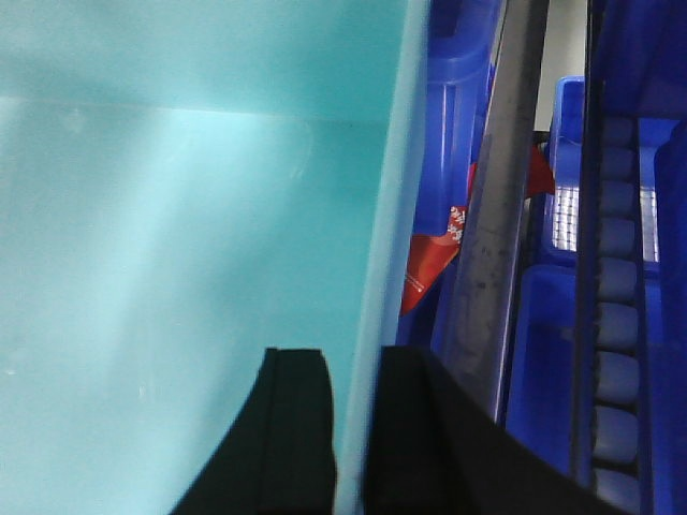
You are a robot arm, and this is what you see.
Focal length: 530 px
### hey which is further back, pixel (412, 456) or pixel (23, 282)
Pixel (23, 282).

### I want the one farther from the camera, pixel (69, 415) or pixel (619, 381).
Pixel (619, 381).

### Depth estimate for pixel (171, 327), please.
Around 21.5 cm.

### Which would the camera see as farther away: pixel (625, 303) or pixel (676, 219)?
Pixel (676, 219).

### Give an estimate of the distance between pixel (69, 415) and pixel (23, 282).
Around 5.8 cm.

